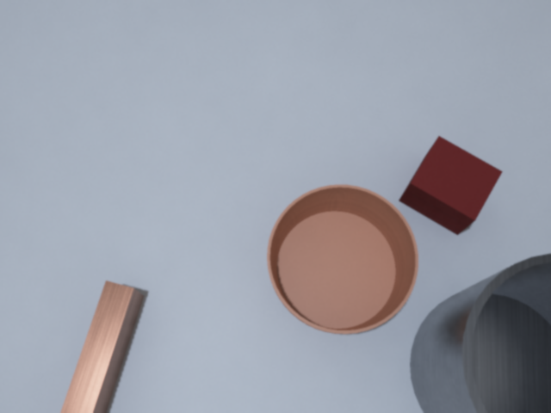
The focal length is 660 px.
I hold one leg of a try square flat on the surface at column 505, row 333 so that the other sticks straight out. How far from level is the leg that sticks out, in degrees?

90°

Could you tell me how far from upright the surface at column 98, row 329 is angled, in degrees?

90°

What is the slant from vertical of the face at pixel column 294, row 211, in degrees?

6°

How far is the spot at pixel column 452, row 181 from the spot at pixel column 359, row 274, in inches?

2.3 inches

